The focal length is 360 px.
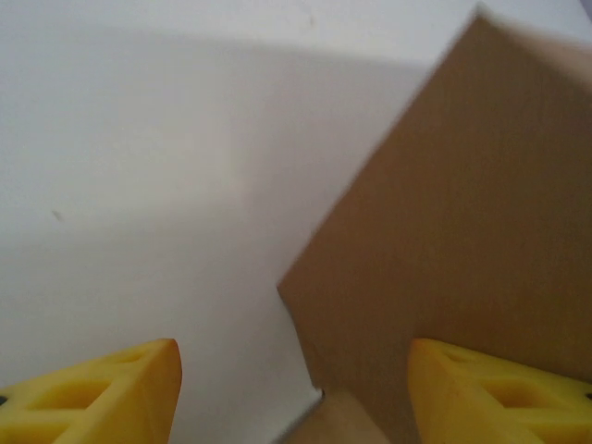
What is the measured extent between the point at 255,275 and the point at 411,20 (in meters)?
0.209

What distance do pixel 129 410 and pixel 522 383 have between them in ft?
0.246

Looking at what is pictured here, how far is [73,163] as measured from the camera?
0.108 m

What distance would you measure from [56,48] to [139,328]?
9.3cm

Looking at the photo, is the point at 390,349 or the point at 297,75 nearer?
the point at 390,349

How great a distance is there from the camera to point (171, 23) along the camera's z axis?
0.141 metres

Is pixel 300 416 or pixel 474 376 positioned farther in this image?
pixel 300 416

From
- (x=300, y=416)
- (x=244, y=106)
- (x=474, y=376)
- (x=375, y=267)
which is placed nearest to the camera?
(x=474, y=376)

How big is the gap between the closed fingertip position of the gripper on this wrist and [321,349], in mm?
31

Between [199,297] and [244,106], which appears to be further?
[244,106]

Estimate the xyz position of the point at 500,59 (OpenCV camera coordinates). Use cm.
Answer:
(3.6, -2.8, 6.2)

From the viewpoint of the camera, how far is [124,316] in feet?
0.335

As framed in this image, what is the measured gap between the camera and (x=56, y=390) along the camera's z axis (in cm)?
6.8

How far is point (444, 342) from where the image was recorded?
0.283 feet

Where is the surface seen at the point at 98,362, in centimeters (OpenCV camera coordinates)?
(-4.1, 3.0, 7.7)

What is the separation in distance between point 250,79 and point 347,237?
3.53 inches

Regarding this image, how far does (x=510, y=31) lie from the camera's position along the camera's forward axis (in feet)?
0.201

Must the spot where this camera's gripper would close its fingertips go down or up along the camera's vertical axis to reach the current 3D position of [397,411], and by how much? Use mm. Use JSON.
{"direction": "down", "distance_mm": 20}

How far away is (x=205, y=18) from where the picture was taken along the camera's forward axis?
15.0cm

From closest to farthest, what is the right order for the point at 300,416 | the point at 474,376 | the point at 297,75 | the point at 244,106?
the point at 474,376, the point at 300,416, the point at 244,106, the point at 297,75

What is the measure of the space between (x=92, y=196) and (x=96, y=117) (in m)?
0.027

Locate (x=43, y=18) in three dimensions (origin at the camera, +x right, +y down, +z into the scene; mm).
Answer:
(-81, -66, 117)

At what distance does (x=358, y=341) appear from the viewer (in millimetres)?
107

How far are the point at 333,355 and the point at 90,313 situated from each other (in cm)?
7.4

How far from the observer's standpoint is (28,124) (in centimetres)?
10.5

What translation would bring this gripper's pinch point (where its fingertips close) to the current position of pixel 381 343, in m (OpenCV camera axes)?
(0.023, -0.001, 0.008)

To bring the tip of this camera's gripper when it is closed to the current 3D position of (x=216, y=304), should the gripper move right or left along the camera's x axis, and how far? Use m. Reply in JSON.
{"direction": "left", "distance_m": 0.026}
